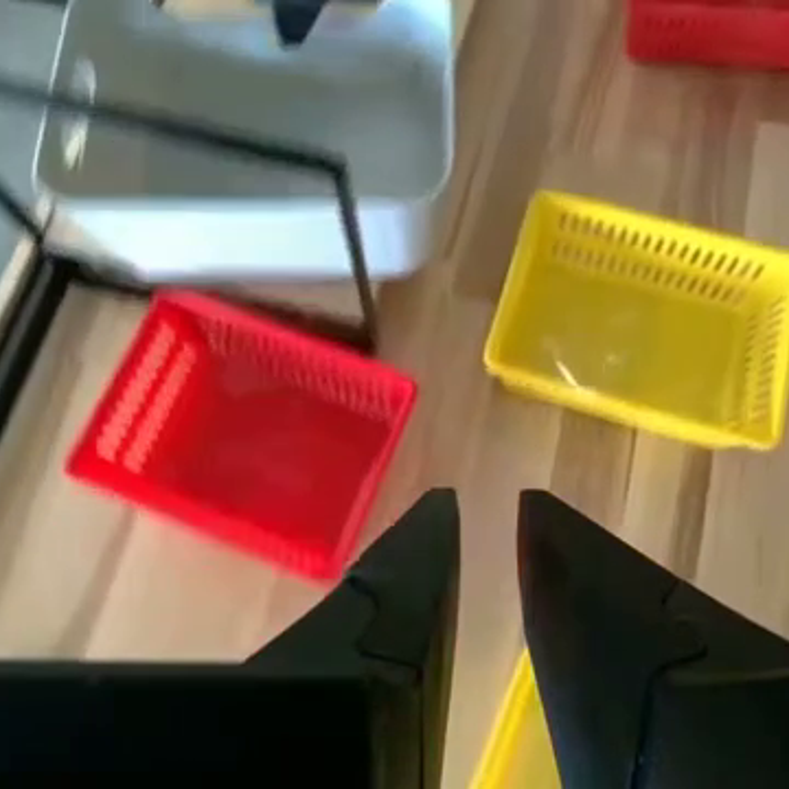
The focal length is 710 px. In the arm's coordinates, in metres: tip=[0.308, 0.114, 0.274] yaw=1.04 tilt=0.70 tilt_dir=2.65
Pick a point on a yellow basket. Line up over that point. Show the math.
Yellow basket: pixel (645, 321)
Spot straight below the gripper: (473, 620)
Offset right in the image ≈ 0.109 m
Offset up in the image ≈ 0.173 m
Image right, in the arm's axes = (cos(yaw), sin(yaw)) = (cos(1.04), sin(1.04)) = (0.506, 0.862)
Image up, in the arm's axes = (-sin(yaw), cos(yaw)) = (-0.862, 0.506)
Move = offset right × image right + offset up × image up = 0.109 × (0.506, 0.862) + 0.173 × (-0.862, 0.506) = (-0.094, 0.181) m
Target = tip + move = (0.308, 0.114) + (-0.094, 0.181) = (0.214, 0.295) m
Length of the move = √((-0.094)² + 0.181²) = 0.204 m
Lined up before the move (within 0.02 m)? 0.204 ≥ 0.02, so no
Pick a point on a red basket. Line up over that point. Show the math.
Red basket: pixel (242, 435)
Spot straight below the gripper: (473, 620)
Offset right in the image ≈ -0.132 m
Offset up in the image ≈ 0.104 m
Image right, in the arm's axes = (cos(yaw), sin(yaw)) = (cos(1.04), sin(1.04)) = (0.506, 0.862)
Image up, in the arm's axes = (-sin(yaw), cos(yaw)) = (-0.862, 0.506)
Move = offset right × image right + offset up × image up = -0.132 × (0.506, 0.862) + 0.104 × (-0.862, 0.506) = (-0.156, -0.061) m
Target = tip + move = (0.308, 0.114) + (-0.156, -0.061) = (0.152, 0.053) m
Length of the move = √((-0.156)² + (-0.061)²) = 0.168 m
Lined up before the move (within 0.02 m)? 0.168 ≥ 0.02, so no
